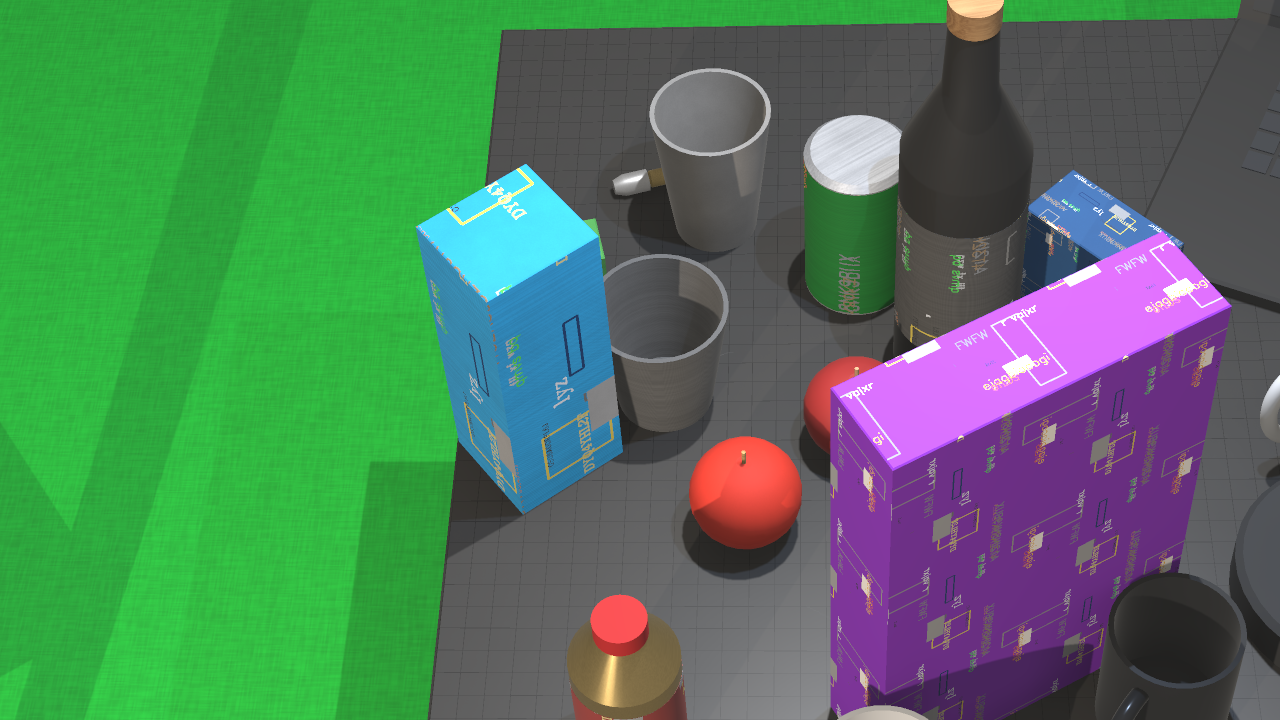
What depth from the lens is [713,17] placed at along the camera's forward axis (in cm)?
284.9

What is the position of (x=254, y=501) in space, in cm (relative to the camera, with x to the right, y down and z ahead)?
(-38.8, 14.2, 245.9)

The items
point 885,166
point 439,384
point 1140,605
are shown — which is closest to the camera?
point 1140,605

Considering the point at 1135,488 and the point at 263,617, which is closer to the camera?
the point at 1135,488

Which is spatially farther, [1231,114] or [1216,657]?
[1231,114]

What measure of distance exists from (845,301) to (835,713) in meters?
0.289

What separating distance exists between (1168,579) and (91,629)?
1.340 m

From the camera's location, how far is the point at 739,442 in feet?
4.695

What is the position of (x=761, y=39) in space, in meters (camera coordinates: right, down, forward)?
(0.085, -0.225, 1.719)

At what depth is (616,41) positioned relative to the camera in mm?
1726

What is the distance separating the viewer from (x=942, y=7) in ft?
9.306

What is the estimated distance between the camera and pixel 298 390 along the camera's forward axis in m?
2.544

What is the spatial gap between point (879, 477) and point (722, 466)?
285 millimetres

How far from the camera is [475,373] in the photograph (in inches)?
55.42

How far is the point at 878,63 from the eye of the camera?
5.567 feet

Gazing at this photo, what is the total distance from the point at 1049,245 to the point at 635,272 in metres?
0.252

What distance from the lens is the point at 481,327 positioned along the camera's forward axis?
1.351m
